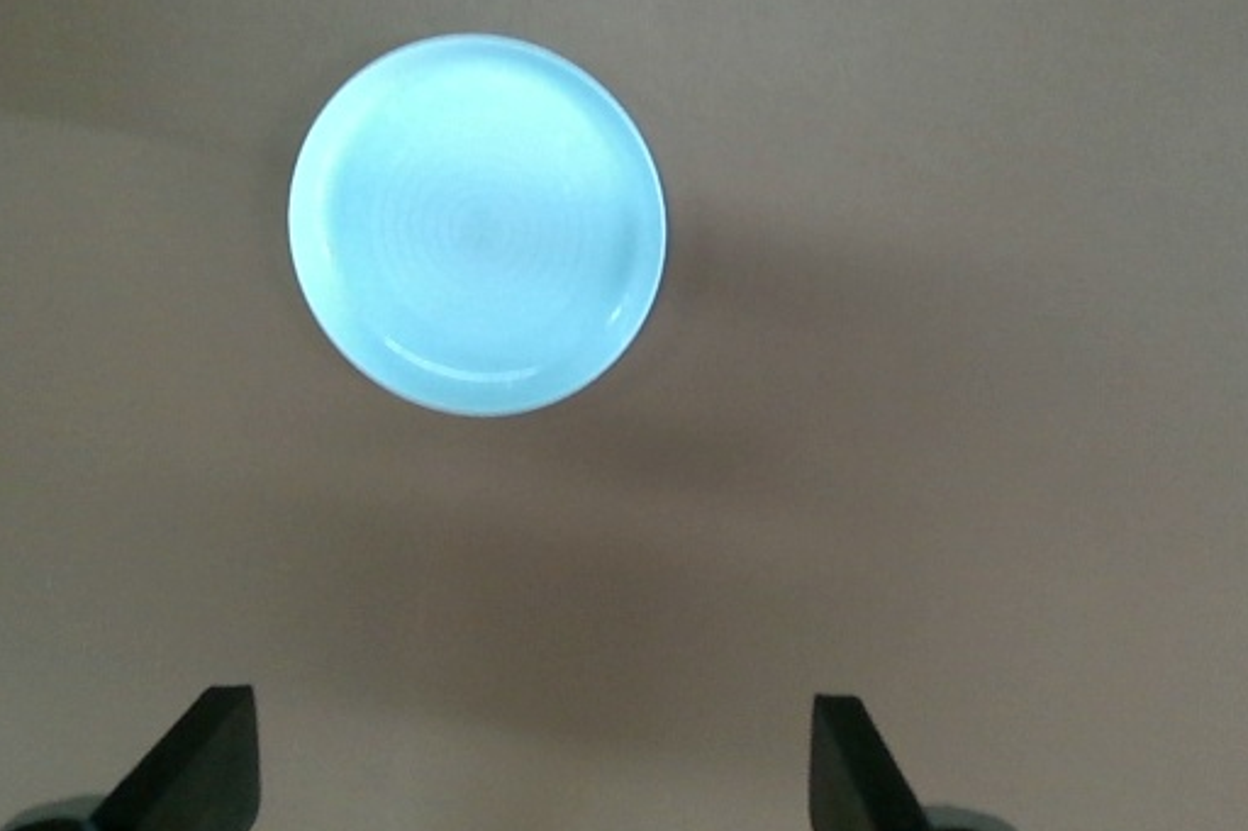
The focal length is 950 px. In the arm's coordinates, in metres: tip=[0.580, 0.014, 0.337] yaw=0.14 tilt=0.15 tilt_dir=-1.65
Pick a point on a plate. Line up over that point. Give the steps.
Plate: at (478, 201)
Spot straight below the gripper: (598, 317)
Offset right in the picture ≈ -0.059 m
Offset up in the picture ≈ 0.060 m
Picture right, in the arm's axes = (cos(yaw), sin(yaw)) = (cos(0.14), sin(0.14)) = (0.990, 0.140)
Picture up, in the arm's axes = (-sin(yaw), cos(yaw)) = (-0.140, 0.990)
Move = offset right · picture right + offset up · picture up = -0.059 · (0.990, 0.140) + 0.060 · (-0.140, 0.990) = (-0.067, 0.051) m
Goal = tip + move = (0.580, 0.014) + (-0.067, 0.051) = (0.513, 0.065) m
Distance to move = √((-0.067)² + 0.051²) = 0.084 m
Lined up before moving (within 0.02 m)? 0.084 ≥ 0.02, so no
